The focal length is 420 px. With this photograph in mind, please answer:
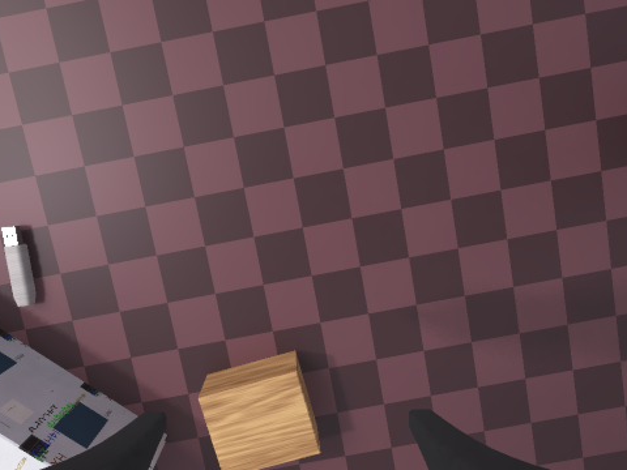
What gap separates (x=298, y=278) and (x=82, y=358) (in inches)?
6.00

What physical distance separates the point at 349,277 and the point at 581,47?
0.655 feet

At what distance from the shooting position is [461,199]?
0.272m

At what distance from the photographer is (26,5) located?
9.39 inches

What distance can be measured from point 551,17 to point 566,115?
0.059 m

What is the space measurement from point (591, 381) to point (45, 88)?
1.314 feet

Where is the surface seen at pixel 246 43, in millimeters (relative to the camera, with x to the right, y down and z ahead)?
(-41, -116, 251)

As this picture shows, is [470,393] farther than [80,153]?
Yes

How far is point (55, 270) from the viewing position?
0.846 ft

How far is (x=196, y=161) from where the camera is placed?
0.842 feet

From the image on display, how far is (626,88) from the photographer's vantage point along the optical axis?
0.892ft

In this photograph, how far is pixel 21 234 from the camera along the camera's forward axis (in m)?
0.252

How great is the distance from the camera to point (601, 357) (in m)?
0.292

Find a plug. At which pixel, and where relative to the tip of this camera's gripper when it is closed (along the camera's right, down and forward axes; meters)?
(18, 266), offset (-0.175, -0.036, 0.120)

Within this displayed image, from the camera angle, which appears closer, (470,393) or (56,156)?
(56,156)

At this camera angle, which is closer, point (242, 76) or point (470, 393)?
point (242, 76)

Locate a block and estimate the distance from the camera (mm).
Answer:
(260, 414), 245 mm

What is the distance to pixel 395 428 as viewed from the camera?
0.287 metres

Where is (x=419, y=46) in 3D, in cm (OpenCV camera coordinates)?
(6.4, -11.5, 25.9)
